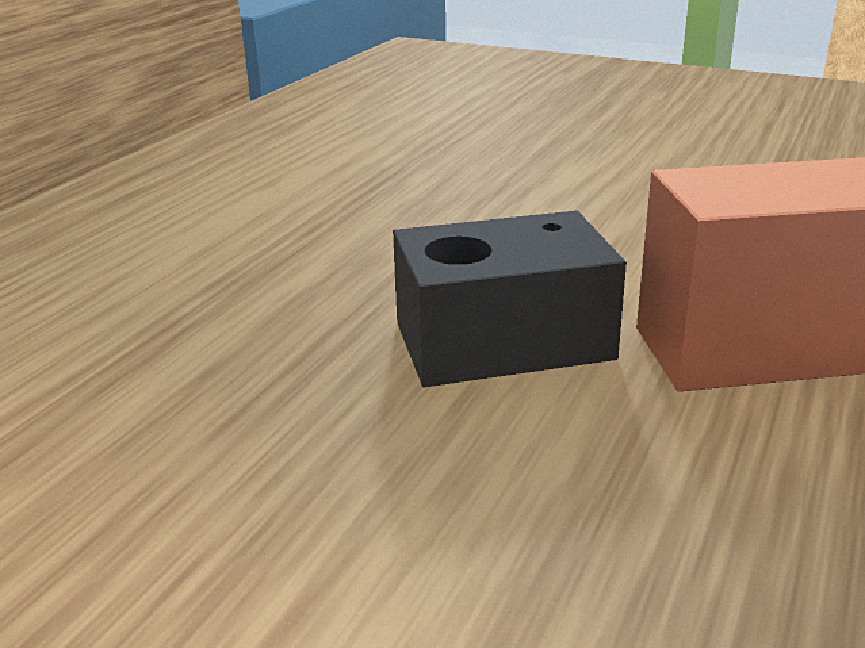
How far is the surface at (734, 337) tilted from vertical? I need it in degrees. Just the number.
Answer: 0
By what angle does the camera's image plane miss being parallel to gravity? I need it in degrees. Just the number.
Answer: 29
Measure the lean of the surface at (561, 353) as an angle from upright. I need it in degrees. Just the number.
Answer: 0
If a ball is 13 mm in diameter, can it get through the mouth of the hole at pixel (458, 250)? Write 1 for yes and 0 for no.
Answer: 1
